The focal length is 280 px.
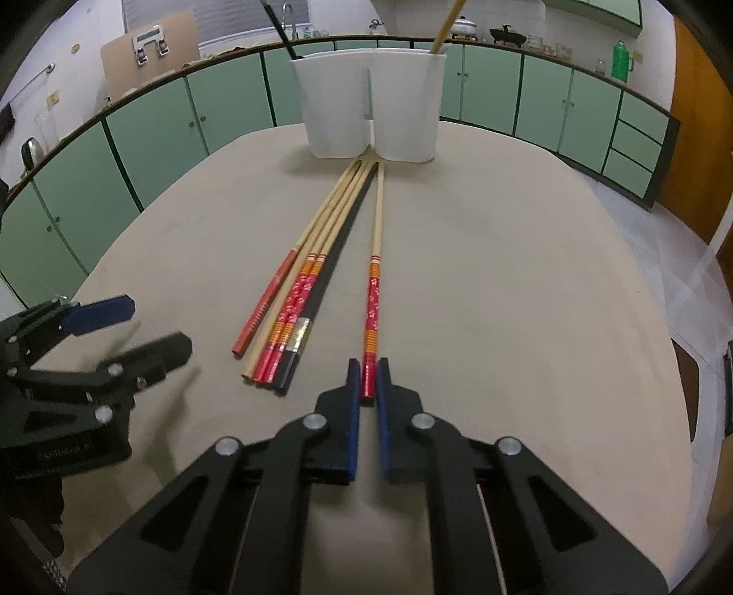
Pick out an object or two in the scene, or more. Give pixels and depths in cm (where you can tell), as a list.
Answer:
- separate bamboo chopstick [373,293]: 15.5 cm
- holder [405,107]: 21.9 cm
- black chopstick [280,30]

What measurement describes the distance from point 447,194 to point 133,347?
275 millimetres

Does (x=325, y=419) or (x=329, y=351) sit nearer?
(x=325, y=419)

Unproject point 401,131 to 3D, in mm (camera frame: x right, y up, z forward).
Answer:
(34, 168, 243)

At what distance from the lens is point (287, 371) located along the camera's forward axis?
12.7 centimetres

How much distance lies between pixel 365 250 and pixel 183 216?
211mm

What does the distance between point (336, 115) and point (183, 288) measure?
21.8 cm

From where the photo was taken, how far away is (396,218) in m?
0.20

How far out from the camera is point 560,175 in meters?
0.26

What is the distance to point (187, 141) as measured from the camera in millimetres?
1012

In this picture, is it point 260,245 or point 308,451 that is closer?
point 308,451

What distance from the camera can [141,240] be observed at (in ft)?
0.75

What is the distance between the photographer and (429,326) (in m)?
0.14

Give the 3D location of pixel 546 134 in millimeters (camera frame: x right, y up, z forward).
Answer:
(1275, 1184, 1445)

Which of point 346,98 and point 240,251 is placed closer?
point 240,251

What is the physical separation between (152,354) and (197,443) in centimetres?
4.9

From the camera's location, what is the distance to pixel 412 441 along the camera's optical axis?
0.242 feet

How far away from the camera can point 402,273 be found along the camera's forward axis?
0.549 ft
